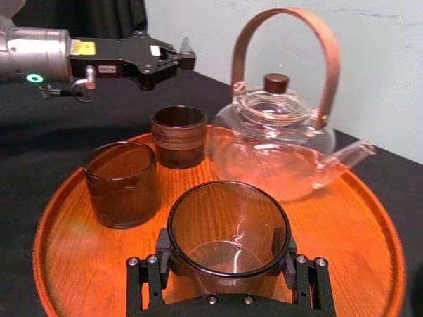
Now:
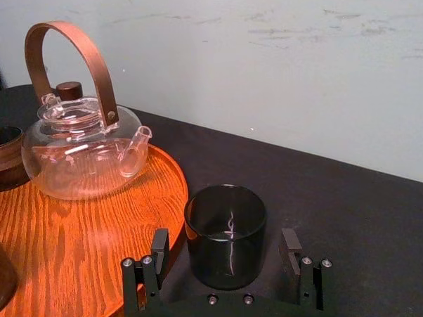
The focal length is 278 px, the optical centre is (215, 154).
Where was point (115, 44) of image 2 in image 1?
[281, 37]
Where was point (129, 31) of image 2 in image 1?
[304, 25]
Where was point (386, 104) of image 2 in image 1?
out of view
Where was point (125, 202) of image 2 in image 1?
[308, 215]
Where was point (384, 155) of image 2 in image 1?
out of view
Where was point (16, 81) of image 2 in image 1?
hidden
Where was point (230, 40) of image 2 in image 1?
out of view
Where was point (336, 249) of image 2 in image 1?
out of view
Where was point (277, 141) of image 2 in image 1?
out of view
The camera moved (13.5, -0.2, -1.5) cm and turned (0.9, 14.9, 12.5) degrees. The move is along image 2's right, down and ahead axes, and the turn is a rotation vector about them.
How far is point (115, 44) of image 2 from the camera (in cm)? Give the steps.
Same point in image 1: (281, 37)
Lens distortion: small
With the camera's turn undone = (281, 37) rotated by (-0.9, -14.9, -12.5) degrees = (182, 40)
Disparity in x = 182 - 115 = 67 px
Pixels from centre = 182 - 215 = -33 px
Depth = (focal length * move right - pixels from centre * move ahead) / disparity = (278 * 13.5 - (-33) * (-1.5)) / 67 = (3753 - 49.5) / 67 = 3703.5 / 67 = 55.3 cm
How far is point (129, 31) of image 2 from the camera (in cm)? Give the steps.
Same point in image 1: (304, 25)
Lens distortion: small
With the camera's turn undone = (304, 25) rotated by (-0.9, -14.9, -12.5) degrees = (201, 27)
Disparity in x = 201 - 129 = 72 px
Pixels from centre = 201 - 215 = -14 px
Depth = (focal length * move right - pixels from centre * move ahead) / disparity = (278 * 13.5 - (-14) * (-1.5)) / 72 = (3753 - 21) / 72 = 3732 / 72 = 51.8 cm
